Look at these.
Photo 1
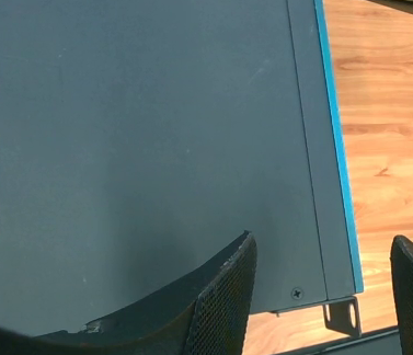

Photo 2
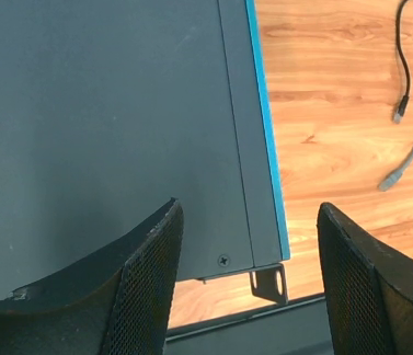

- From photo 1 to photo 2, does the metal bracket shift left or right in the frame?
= left
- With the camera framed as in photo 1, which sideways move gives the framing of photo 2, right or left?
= right
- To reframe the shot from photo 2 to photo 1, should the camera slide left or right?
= left
